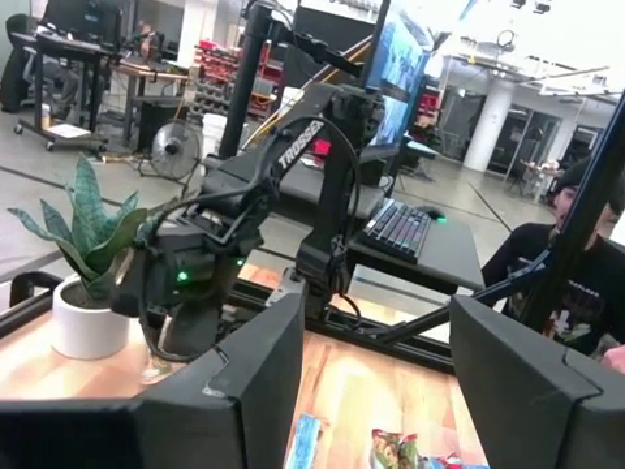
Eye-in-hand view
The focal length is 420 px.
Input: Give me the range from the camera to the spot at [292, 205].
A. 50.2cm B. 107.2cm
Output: B
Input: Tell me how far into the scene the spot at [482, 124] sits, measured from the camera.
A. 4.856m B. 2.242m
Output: A
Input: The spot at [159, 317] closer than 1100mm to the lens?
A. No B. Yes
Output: B
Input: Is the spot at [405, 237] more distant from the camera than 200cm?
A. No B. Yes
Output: A
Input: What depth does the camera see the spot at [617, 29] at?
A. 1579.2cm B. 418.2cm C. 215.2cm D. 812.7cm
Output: B
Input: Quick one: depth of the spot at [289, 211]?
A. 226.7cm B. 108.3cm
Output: B
